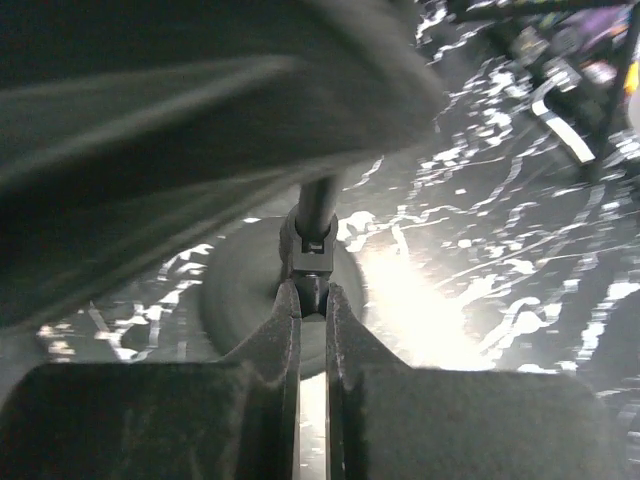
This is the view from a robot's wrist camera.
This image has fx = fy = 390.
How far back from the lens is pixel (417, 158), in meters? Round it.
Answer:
0.35 meters
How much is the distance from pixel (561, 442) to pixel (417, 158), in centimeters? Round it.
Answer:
34 centimeters
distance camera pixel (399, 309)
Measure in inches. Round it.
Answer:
12 inches
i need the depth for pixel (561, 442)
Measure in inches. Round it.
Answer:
1 inch
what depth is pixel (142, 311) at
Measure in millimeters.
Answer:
258 millimeters
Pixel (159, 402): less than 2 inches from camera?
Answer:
yep
